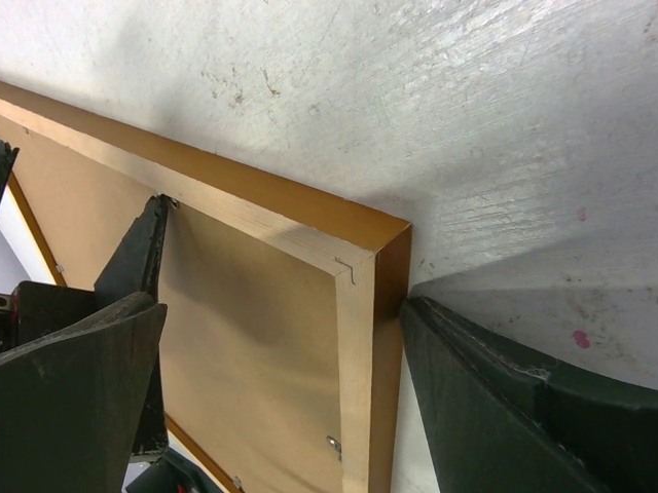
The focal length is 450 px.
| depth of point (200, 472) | 53.2 centimeters |
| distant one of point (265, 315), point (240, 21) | point (265, 315) |
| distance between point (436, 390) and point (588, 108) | 7.5 centimeters |
